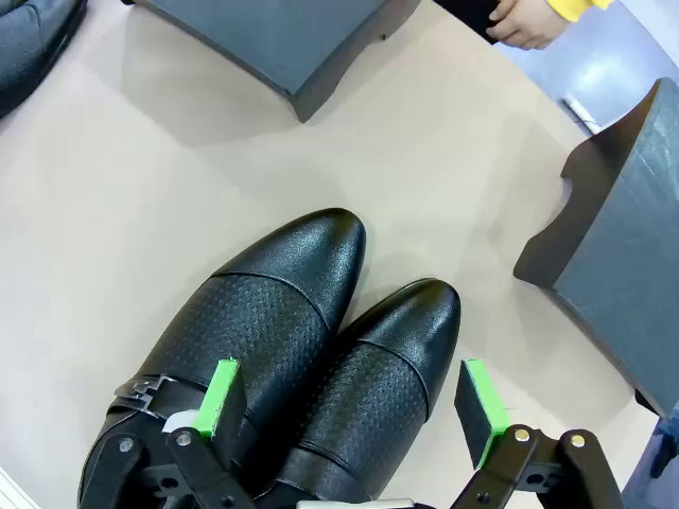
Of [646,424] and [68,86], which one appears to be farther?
[646,424]

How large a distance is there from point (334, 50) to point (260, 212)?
0.120 metres

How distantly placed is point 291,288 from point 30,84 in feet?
0.997

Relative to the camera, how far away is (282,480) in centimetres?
15.8

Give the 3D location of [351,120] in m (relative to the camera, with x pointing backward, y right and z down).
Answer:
(-0.284, 0.009, -0.108)

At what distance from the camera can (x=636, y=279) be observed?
0.740 feet

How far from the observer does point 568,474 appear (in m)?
0.087

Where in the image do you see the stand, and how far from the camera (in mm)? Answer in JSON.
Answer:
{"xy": [288, 42], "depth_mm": 214}

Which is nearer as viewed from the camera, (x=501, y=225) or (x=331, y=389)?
(x=331, y=389)

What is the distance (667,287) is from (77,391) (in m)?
0.454

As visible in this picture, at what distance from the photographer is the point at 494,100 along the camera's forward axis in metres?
0.310

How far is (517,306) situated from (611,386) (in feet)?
0.470

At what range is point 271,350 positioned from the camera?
0.195 meters

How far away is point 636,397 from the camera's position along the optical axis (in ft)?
0.949

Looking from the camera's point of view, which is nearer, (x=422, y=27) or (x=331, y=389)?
(x=331, y=389)

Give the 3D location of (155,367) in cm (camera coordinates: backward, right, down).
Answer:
(-18.4, -9.8, 5.7)

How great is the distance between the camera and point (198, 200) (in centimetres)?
25.7

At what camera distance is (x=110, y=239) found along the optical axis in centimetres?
24.3
